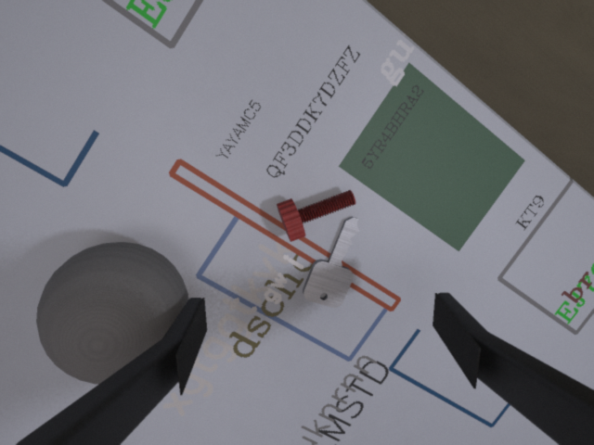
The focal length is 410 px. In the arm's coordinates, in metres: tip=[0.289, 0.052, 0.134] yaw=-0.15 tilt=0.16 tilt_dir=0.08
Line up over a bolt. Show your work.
Bolt: at (310, 212)
Where the gripper would land: (300, 273)
Offset right in the image: about 0.003 m
Offset up in the image: about 0.035 m
Image right, in the arm's axes = (cos(yaw), sin(yaw)) = (cos(-0.15), sin(-0.15)) = (0.989, -0.149)
Image up, in the arm's axes = (-sin(yaw), cos(yaw)) = (0.149, 0.989)
Move = offset right * image right + offset up * image up = 0.003 * (0.989, -0.149) + 0.035 * (0.149, 0.989) = (0.008, 0.034) m
Goal = tip + move = (0.289, 0.052) + (0.008, 0.034) = (0.297, 0.086) m
Distance to move = sqrt(0.008^2 + 0.034^2) = 0.035 m
Lined up already (within 0.02 m)? 0.035 >= 0.02, so no
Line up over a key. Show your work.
Key: at (332, 271)
Where the gripper would land: (300, 273)
Offset right in the image: about 0.016 m
Offset up in the image: about 0.001 m
Image right, in the arm's axes = (cos(yaw), sin(yaw)) = (cos(-0.15), sin(-0.15)) = (0.989, -0.149)
Image up, in the arm's axes = (-sin(yaw), cos(yaw)) = (0.149, 0.989)
Move = offset right * image right + offset up * image up = 0.016 * (0.989, -0.149) + 0.001 * (0.149, 0.989) = (0.016, -0.001) m
Goal = tip + move = (0.289, 0.052) + (0.016, -0.001) = (0.305, 0.051) m
Distance to move = sqrt(0.016^2 + (-0.001)^2) = 0.016 m
Lined up already (within 0.02 m)? 0.016 < 0.02, so yes
